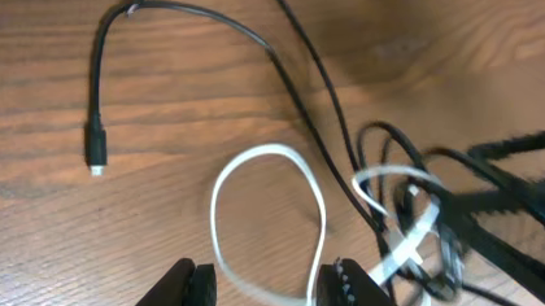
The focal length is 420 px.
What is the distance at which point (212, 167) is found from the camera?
0.290m

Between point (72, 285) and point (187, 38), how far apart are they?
168 millimetres

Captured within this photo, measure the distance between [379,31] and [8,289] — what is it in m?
0.350

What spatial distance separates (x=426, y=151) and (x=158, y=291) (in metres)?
0.392

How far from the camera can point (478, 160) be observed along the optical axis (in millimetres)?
282

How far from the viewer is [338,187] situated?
0.356 meters

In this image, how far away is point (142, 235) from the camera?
261 millimetres

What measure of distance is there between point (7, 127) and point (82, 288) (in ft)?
0.323

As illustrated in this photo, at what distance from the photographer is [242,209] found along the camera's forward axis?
0.991 feet

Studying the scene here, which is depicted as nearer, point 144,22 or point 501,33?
point 144,22

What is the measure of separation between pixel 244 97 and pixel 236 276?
5.00 inches

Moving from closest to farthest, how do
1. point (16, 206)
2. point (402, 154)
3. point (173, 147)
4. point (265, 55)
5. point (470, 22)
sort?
point (16, 206) → point (173, 147) → point (265, 55) → point (402, 154) → point (470, 22)

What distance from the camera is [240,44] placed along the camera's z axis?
30.6 cm

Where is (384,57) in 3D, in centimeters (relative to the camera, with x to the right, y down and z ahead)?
(10.6, -9.0, 39.6)

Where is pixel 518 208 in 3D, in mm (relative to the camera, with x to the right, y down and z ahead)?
(102, 23, 177)

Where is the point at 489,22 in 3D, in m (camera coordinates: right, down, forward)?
(0.267, -0.160, 0.511)

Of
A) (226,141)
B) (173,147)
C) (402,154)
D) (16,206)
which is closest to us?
(16,206)

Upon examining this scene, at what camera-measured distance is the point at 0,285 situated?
218mm

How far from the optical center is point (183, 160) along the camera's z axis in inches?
10.97

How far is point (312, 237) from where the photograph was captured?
1.110 ft

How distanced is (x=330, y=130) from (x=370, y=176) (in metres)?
0.060

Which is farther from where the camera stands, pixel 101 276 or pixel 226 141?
pixel 226 141
